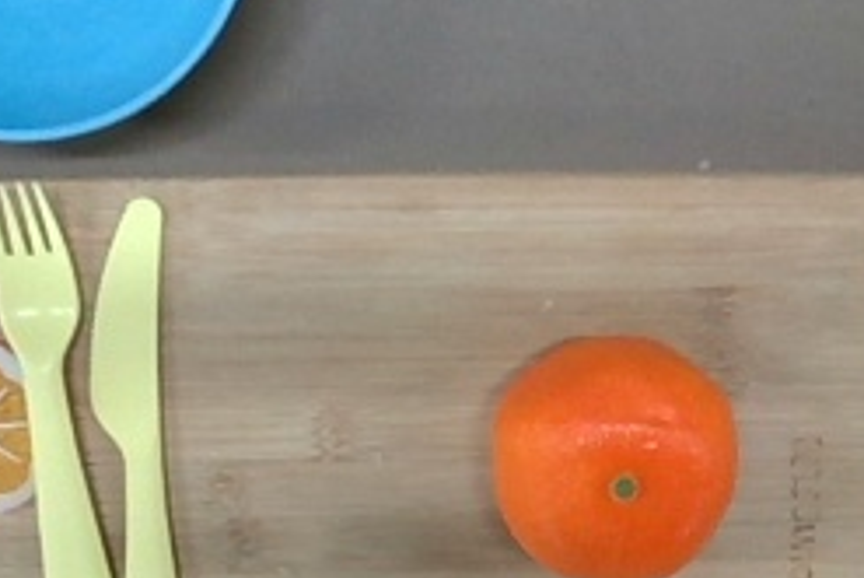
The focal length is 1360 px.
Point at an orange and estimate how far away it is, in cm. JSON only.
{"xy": [613, 432], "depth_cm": 38.4}
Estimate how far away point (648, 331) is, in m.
0.434
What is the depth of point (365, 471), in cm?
43.9
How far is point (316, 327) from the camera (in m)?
0.429
